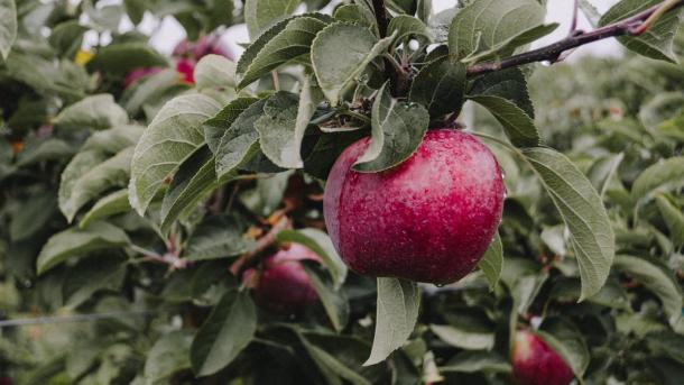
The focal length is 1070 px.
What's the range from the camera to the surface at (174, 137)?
Approximately 49.0 centimetres.
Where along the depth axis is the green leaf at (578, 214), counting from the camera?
Approximately 49.0 centimetres.
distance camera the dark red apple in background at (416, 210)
Approximately 45.4 centimetres.
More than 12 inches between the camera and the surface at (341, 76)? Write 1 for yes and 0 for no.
1
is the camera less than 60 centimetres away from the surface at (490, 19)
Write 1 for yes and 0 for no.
1
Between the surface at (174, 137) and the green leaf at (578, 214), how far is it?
Approximately 18.9 centimetres.
